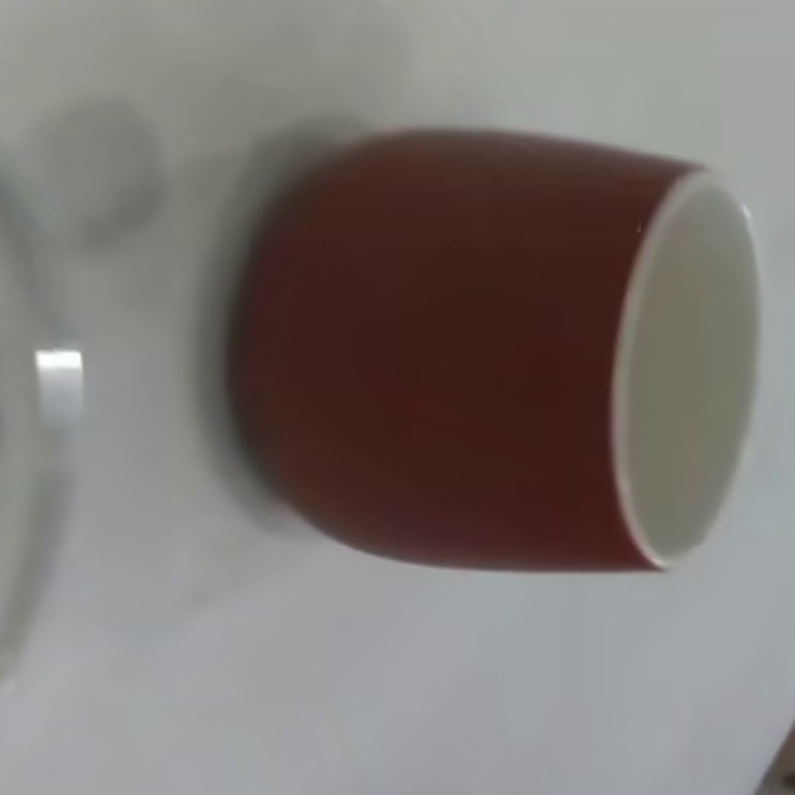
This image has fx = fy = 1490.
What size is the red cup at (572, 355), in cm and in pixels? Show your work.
Physical span ≈ 11.2 cm
Edges: (232, 335), (757, 366)
Apparent span = √((757 − 232)² + (366 − 335)²) = 526 px
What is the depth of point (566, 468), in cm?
26.9
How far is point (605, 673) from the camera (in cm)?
49.5
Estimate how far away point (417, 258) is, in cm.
28.0
